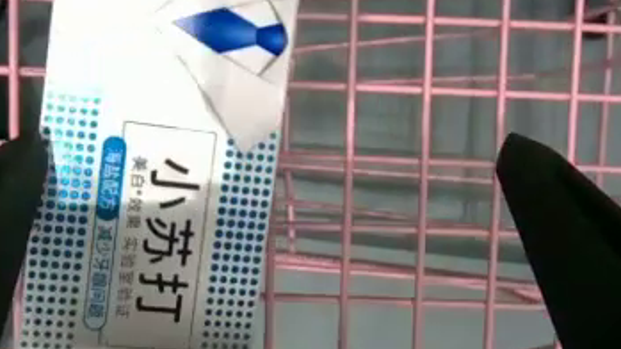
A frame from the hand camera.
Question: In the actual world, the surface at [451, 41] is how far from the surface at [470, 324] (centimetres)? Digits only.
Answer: 38.7

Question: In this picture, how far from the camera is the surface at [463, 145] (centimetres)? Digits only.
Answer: 82.5

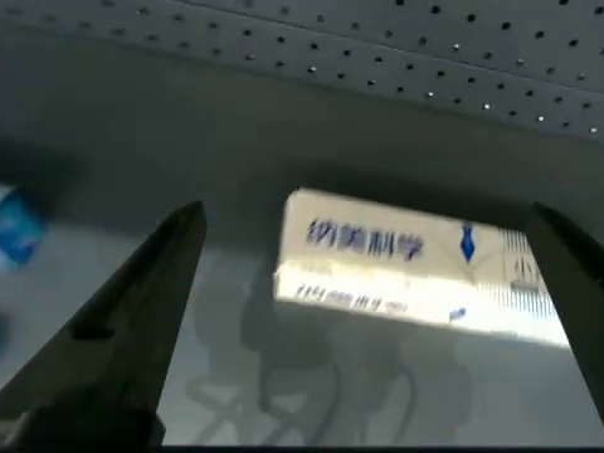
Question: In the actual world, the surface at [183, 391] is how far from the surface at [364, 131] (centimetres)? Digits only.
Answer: 22.2

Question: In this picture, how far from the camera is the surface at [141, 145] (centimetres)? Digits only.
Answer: 29.7

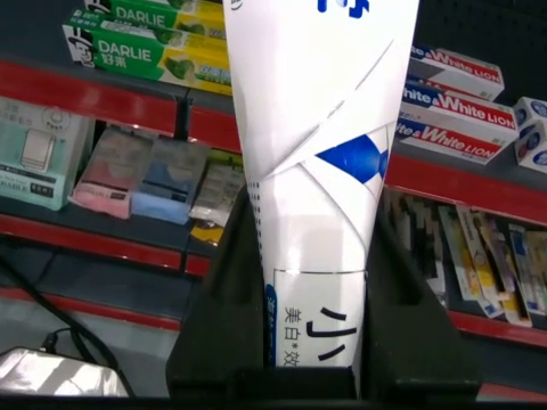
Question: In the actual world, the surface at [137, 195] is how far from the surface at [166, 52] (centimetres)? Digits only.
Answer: 43.0

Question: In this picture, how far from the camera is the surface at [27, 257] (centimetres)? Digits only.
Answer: 104.1

